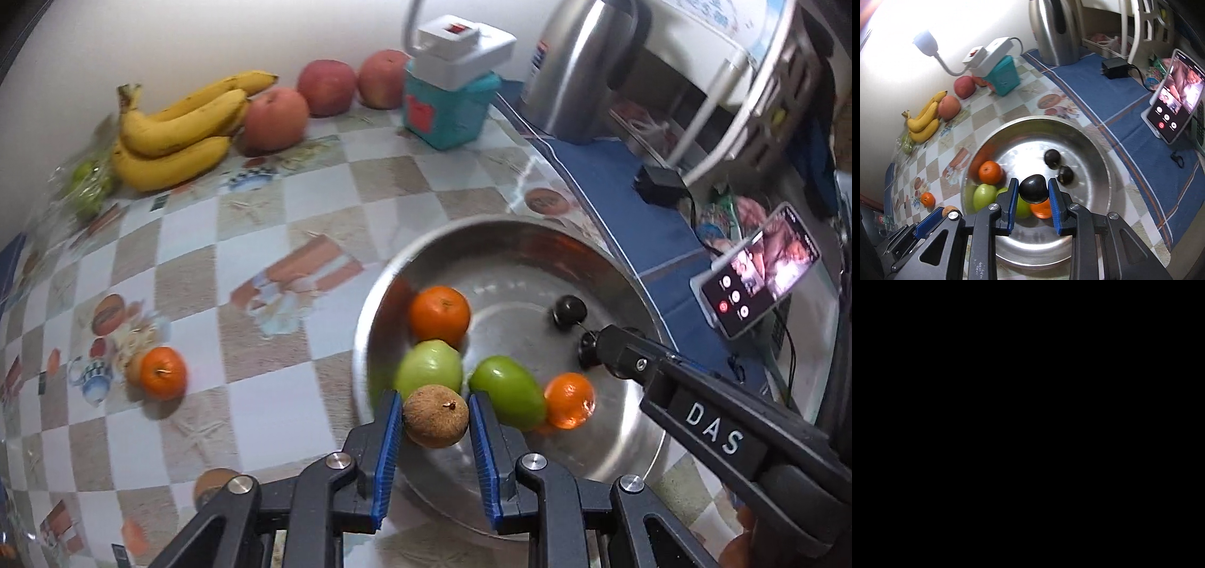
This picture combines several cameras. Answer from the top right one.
Euclidean the wide round metal bowl at (x=1101, y=172)–the black round fruit at (x=1033, y=191) (cm): 10.5
greater camera distance (point (x=1108, y=224), the wide round metal bowl at (x=1101, y=172)): wide round metal bowl at (x=1101, y=172)
proximity winner point (x=1140, y=128) vs the black round fruit at (x=1033, y=191): black round fruit at (x=1033, y=191)
